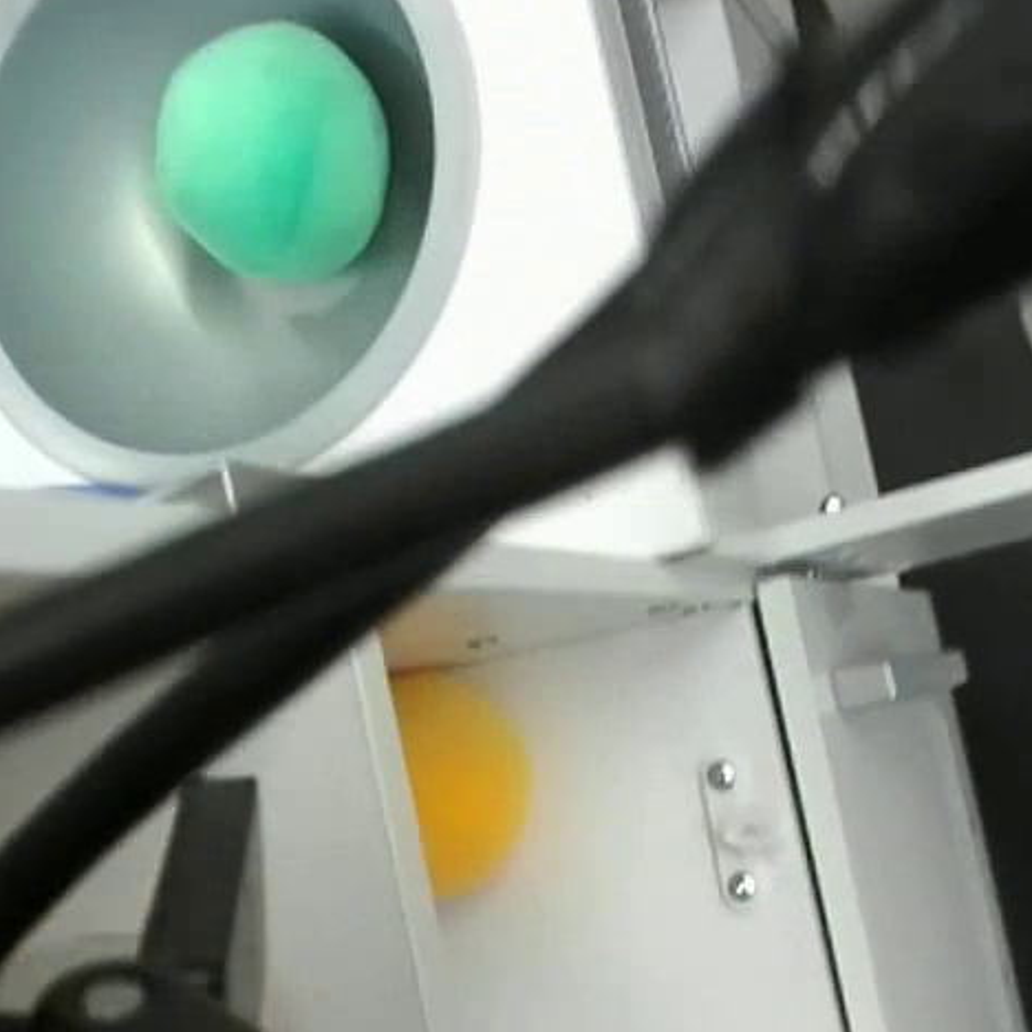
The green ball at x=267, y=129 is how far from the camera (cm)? Roughly 41.8 centimetres.
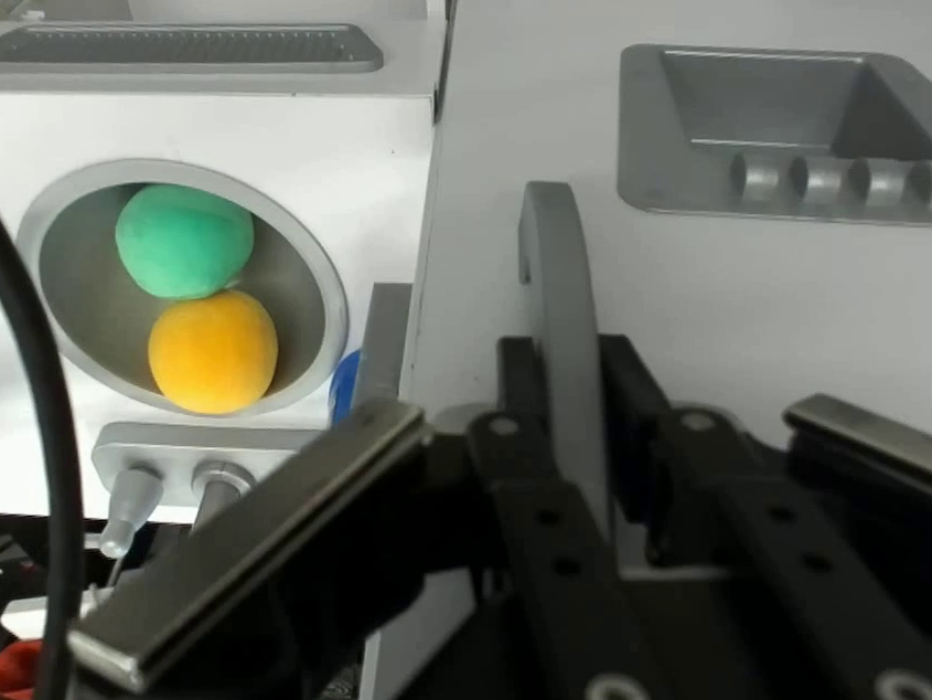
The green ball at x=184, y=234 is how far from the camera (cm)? Roughly 38.5 centimetres.
